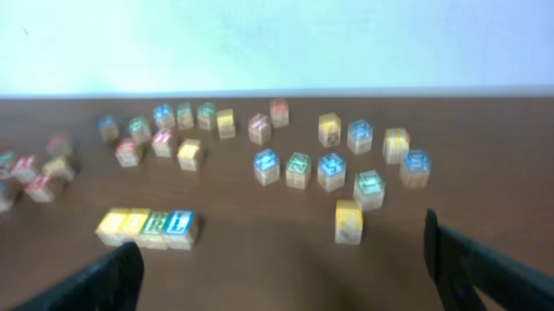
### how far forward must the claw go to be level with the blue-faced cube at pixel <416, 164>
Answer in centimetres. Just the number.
28.6

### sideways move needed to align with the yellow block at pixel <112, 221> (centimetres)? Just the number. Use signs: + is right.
-21.2

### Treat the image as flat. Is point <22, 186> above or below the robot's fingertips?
above

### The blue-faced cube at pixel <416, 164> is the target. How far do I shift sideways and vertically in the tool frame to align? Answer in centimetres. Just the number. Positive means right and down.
+20.1, +10.8

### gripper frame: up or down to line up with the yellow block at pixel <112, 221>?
down

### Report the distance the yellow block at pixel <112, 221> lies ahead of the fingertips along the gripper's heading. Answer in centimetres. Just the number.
22.0

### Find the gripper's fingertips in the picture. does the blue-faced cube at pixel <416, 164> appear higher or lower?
higher

